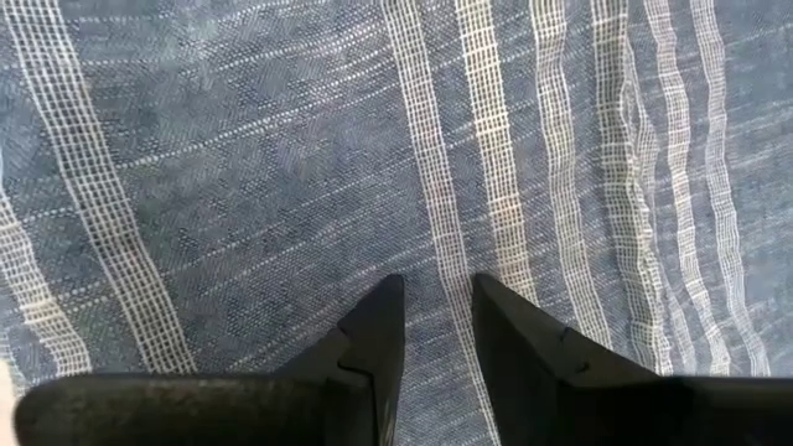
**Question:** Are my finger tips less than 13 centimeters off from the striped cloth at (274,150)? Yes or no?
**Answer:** Yes

